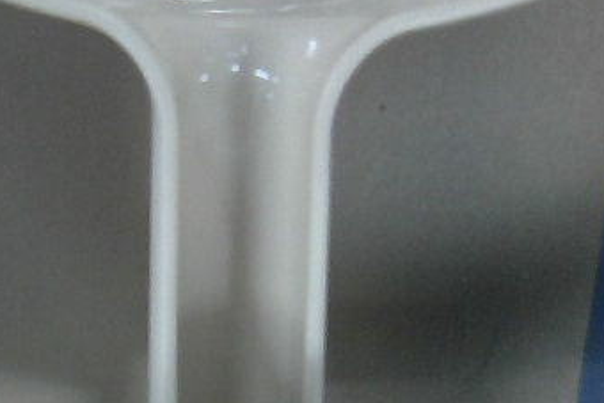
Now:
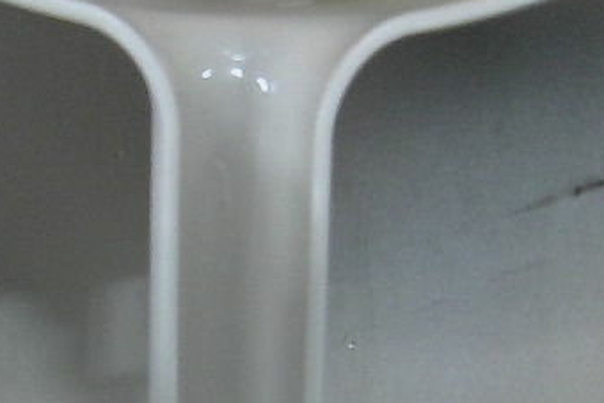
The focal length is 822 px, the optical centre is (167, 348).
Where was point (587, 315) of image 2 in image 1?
out of view
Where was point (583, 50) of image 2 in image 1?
out of view
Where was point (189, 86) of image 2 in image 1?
moved
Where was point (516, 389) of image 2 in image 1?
out of view
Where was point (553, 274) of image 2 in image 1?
out of view
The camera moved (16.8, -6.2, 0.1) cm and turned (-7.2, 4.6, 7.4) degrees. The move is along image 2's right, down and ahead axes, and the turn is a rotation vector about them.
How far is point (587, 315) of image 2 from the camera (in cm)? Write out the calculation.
Same point in image 1: out of view, so can't triangulate
Depth by eye ≈ 24.3 cm
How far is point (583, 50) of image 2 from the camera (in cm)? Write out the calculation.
Same point in image 1: out of view, so can't triangulate
Depth by eye ≈ 22.0 cm
